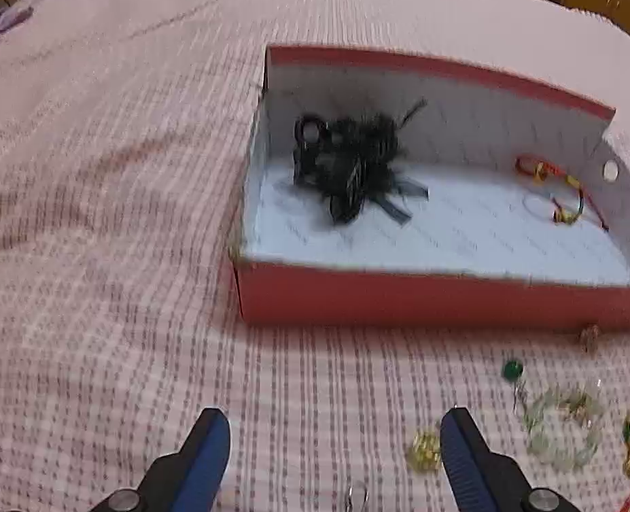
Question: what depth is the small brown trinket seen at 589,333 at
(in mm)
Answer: Around 197 mm.

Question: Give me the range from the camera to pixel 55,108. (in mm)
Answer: Around 355 mm.

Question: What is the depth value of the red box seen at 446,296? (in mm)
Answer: Around 178 mm.

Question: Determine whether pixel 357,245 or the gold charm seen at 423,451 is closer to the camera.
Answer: The gold charm seen at 423,451.

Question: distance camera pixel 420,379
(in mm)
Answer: Around 179 mm.

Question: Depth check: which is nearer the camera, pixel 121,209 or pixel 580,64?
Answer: Pixel 121,209.

